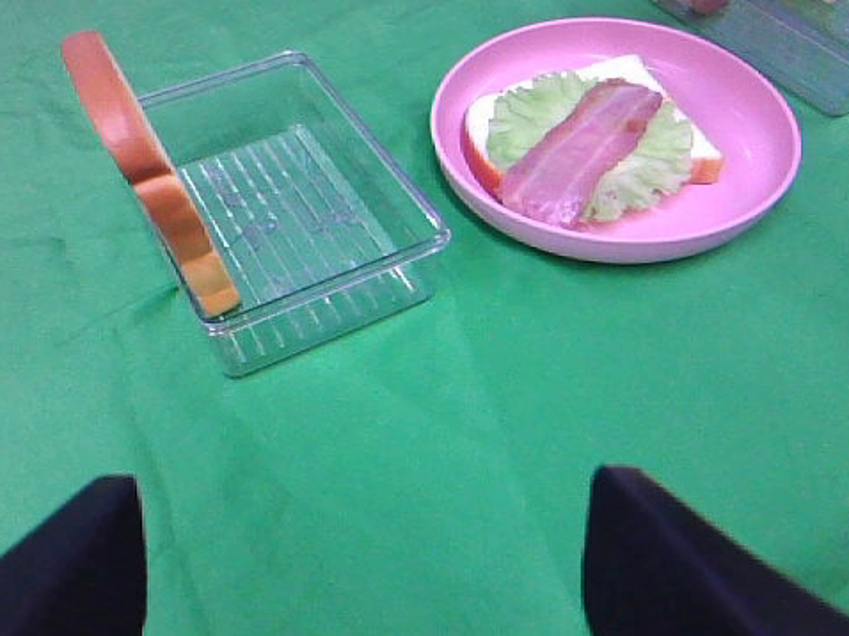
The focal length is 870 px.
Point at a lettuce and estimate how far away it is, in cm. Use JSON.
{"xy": [658, 167], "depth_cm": 49.4}
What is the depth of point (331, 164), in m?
0.542
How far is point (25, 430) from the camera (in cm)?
42.9
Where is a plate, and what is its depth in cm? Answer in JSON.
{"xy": [729, 100], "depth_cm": 54.9}
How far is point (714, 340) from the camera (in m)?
0.448
